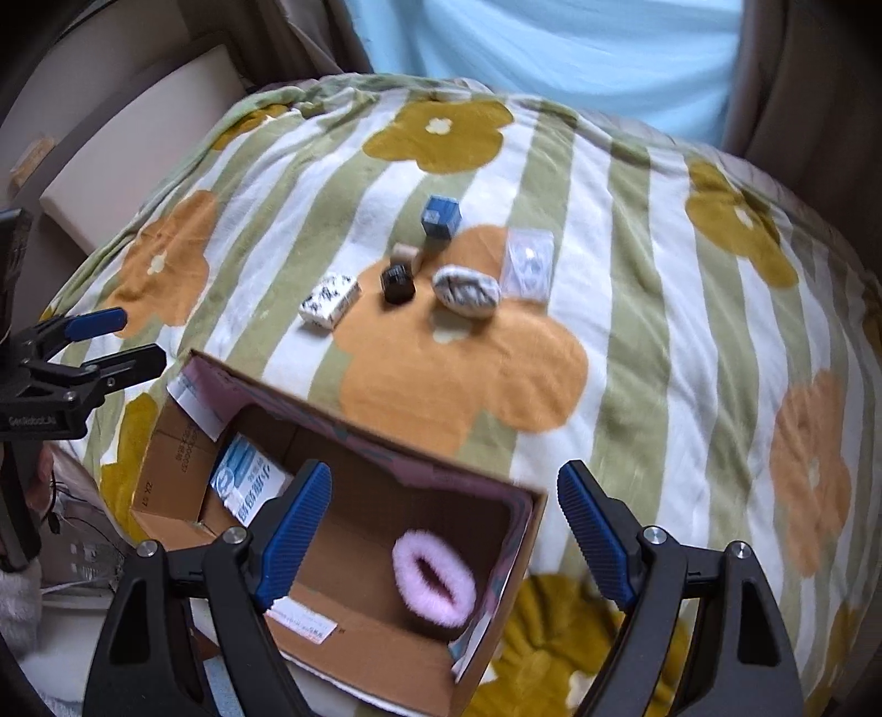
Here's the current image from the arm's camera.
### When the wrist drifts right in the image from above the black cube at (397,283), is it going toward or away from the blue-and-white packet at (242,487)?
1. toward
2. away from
2

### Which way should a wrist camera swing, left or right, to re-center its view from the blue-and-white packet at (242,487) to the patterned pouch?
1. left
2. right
2

